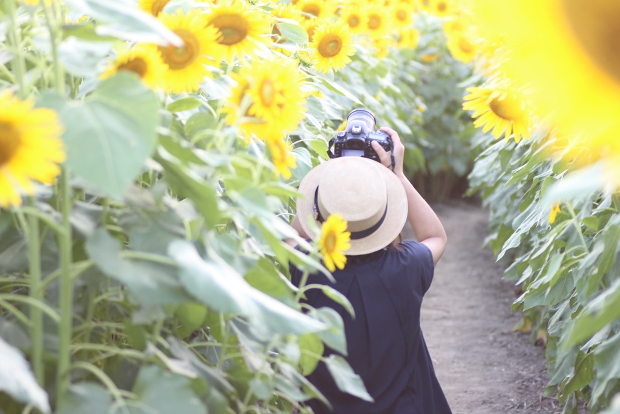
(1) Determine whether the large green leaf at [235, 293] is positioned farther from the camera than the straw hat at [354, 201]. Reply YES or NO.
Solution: NO
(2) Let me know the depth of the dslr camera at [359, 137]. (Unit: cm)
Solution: About 308 centimetres
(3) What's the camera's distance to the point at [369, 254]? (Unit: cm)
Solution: About 294 centimetres
